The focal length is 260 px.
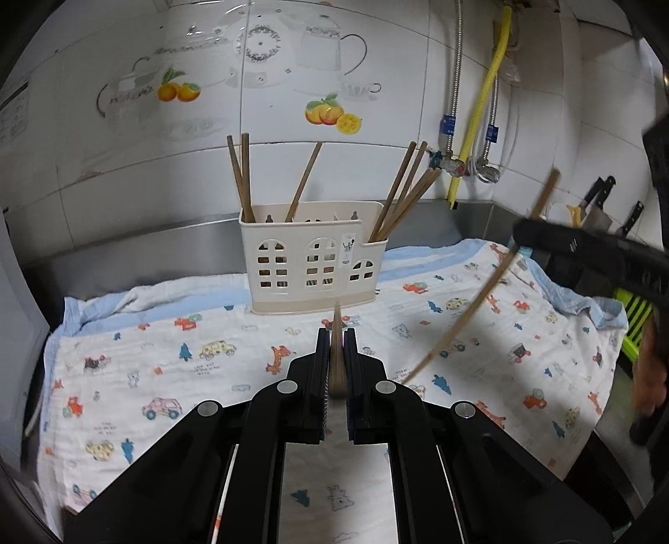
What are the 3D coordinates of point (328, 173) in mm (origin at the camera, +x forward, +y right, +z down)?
(417, -15, -166)

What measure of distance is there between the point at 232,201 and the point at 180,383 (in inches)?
10.92

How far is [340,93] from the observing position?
34.4 cm

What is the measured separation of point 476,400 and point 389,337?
14.8 centimetres

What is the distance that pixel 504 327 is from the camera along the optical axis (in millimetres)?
365

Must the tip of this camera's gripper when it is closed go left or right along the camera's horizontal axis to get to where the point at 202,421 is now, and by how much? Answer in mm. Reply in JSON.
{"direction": "left", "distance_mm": 39}

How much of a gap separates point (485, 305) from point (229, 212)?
1.545 feet

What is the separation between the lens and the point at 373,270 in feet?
1.225

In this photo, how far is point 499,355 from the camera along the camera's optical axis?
31.4cm

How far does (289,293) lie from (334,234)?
104 millimetres

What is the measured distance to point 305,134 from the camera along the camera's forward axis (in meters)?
0.364

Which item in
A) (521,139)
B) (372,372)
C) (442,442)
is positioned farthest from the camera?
(521,139)

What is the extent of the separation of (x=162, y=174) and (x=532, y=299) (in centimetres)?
72.0

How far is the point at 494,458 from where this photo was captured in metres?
0.045

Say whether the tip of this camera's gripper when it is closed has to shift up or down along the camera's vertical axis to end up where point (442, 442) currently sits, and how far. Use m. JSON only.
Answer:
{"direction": "down", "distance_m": 0.017}

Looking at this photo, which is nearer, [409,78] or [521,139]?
[409,78]

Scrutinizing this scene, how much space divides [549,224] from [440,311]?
30.3cm

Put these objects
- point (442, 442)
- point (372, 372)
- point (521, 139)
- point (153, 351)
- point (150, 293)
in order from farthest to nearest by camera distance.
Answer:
1. point (521, 139)
2. point (150, 293)
3. point (153, 351)
4. point (372, 372)
5. point (442, 442)

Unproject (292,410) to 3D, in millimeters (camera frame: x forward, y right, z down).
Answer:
(72, -14, 44)

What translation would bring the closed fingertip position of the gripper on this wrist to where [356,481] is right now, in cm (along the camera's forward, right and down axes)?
(4.9, 1.8, 16.1)

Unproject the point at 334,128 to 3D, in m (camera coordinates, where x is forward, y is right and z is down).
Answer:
(0.376, -0.005, -0.233)

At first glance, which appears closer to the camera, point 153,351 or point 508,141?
point 153,351

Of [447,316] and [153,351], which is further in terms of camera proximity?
[447,316]

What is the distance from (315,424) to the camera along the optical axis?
67mm

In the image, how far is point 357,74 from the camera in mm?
332

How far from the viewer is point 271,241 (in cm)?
29.7

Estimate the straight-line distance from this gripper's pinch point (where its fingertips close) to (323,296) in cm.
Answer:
23.5
